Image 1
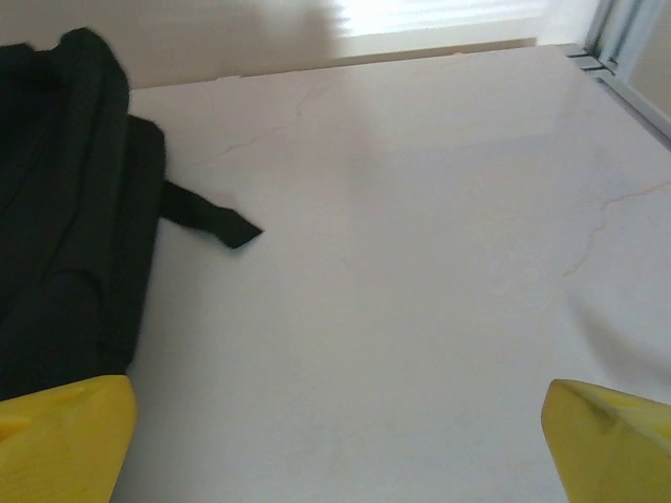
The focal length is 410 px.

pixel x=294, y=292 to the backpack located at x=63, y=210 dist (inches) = 4
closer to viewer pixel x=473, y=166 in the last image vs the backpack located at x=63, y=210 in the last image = backpack located at x=63, y=210 in the last image
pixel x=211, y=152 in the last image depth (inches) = 12
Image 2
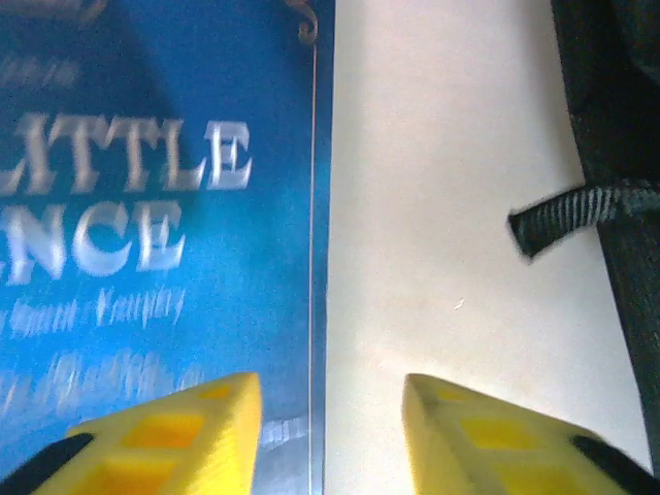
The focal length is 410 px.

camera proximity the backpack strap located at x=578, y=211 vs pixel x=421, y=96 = backpack strap located at x=578, y=211
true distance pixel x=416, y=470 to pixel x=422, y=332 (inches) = 2
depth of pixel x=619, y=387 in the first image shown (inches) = 7
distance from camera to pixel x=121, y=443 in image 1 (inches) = 4
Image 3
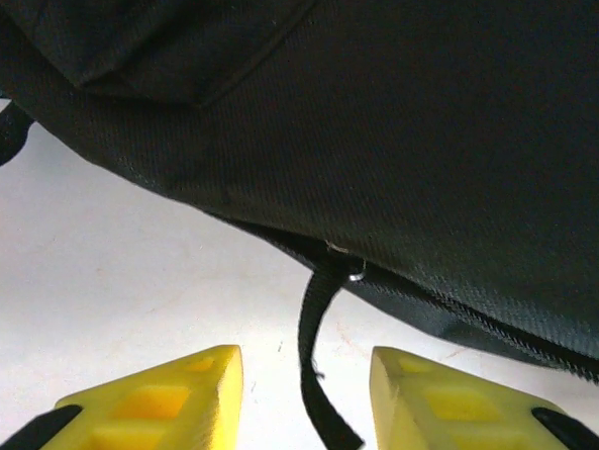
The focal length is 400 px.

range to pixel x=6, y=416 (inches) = 12
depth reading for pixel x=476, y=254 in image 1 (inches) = 9
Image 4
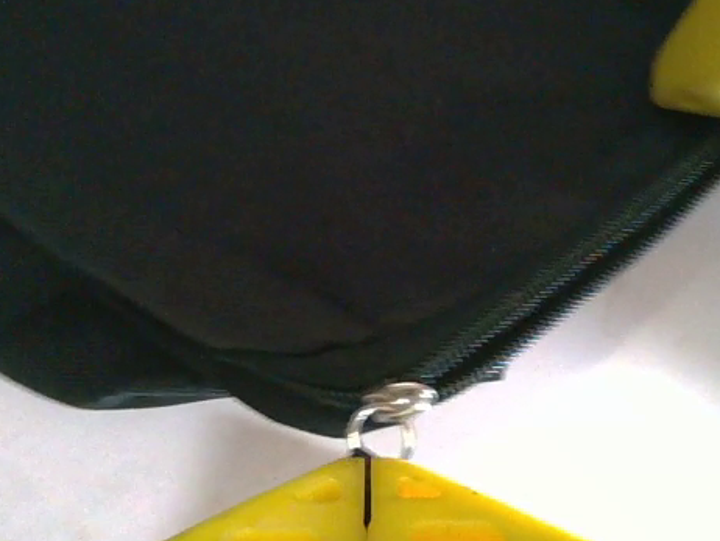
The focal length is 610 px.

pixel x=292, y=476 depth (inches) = 8
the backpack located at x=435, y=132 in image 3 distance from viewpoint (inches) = 5
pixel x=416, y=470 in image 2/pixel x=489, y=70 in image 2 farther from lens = pixel x=489, y=70 in image 2
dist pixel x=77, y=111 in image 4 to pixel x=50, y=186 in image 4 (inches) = 1
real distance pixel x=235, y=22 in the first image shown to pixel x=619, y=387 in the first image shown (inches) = 16
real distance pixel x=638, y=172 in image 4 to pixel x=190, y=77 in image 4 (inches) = 5
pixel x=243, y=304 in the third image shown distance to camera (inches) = 9
